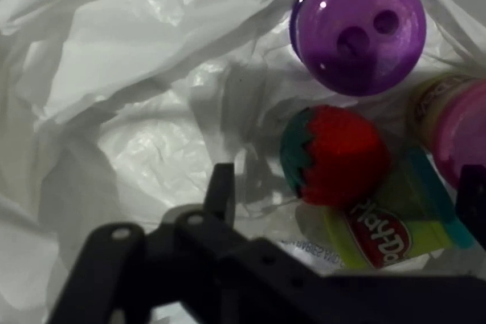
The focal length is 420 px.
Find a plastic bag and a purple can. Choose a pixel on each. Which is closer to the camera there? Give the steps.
Plastic bag: at (109, 76), depth: about 17.0 cm
Purple can: at (356, 17), depth: about 14.3 cm
Depths: 14.3 < 17.0
Closer: purple can
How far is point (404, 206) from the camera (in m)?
0.182
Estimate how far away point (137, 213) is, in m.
0.217
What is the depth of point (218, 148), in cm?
20.4
